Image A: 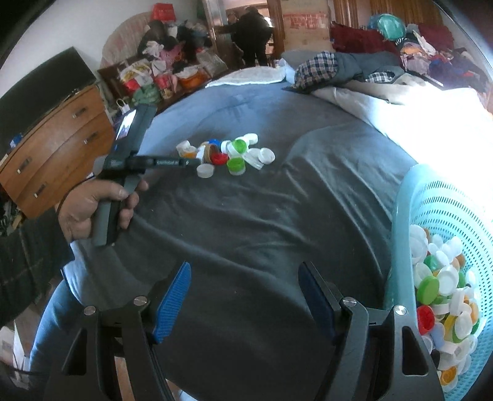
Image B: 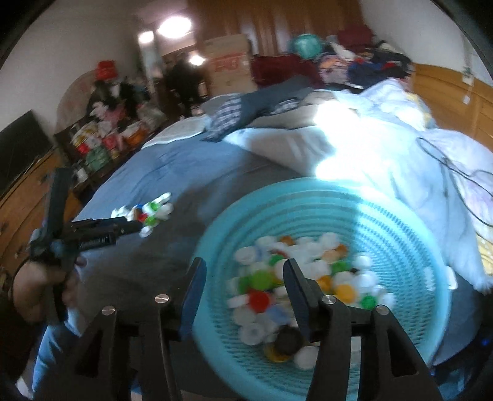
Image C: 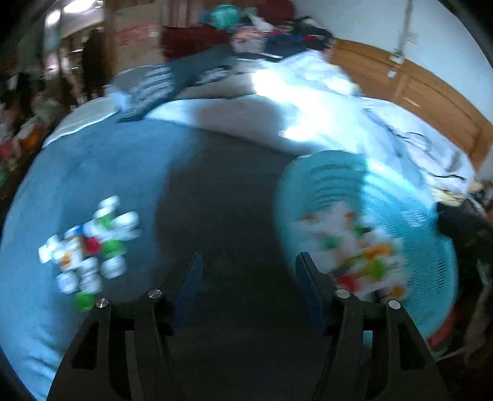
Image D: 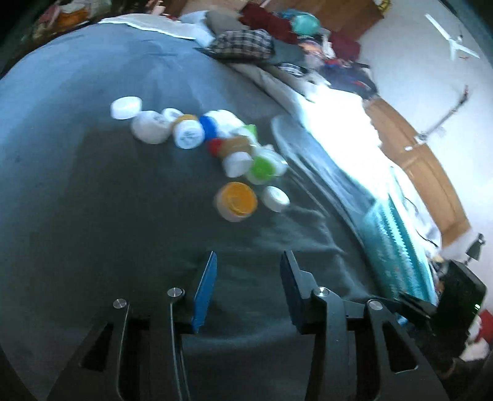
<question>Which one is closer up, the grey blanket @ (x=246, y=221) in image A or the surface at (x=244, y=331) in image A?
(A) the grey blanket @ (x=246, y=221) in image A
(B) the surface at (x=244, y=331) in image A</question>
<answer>(B)</answer>
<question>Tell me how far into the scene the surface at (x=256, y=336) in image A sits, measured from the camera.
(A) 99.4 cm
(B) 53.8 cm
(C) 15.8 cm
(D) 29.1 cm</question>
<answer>(C)</answer>
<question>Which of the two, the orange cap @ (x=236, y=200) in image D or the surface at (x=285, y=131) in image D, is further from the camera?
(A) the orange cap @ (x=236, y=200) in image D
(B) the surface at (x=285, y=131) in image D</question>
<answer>(B)</answer>
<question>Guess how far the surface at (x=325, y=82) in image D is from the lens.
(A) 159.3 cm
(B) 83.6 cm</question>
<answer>(B)</answer>
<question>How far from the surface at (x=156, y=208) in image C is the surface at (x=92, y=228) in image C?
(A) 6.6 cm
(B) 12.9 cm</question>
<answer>(B)</answer>
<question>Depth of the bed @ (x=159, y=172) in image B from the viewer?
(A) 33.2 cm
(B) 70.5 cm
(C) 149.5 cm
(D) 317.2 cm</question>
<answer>(B)</answer>
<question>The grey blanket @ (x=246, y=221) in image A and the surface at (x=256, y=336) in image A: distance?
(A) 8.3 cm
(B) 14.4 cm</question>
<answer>(B)</answer>
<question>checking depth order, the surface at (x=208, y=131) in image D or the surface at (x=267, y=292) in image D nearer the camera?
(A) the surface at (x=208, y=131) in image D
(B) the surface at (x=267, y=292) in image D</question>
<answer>(B)</answer>
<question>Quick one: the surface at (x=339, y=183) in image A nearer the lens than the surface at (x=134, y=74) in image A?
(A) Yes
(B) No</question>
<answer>(A)</answer>
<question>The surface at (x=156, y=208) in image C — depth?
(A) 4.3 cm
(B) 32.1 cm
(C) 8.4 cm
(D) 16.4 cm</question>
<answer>(B)</answer>
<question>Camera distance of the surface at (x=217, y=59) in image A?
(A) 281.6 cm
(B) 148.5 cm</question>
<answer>(B)</answer>
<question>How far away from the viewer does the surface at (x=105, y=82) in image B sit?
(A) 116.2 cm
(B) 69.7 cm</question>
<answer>(A)</answer>
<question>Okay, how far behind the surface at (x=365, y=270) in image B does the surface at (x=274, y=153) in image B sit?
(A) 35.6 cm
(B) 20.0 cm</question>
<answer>(A)</answer>
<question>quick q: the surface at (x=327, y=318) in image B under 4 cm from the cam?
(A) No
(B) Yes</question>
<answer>(A)</answer>
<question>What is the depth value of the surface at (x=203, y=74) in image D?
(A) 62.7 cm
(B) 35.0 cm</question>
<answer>(B)</answer>
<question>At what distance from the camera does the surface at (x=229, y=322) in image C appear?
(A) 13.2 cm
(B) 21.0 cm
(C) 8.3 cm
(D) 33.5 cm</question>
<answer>(B)</answer>
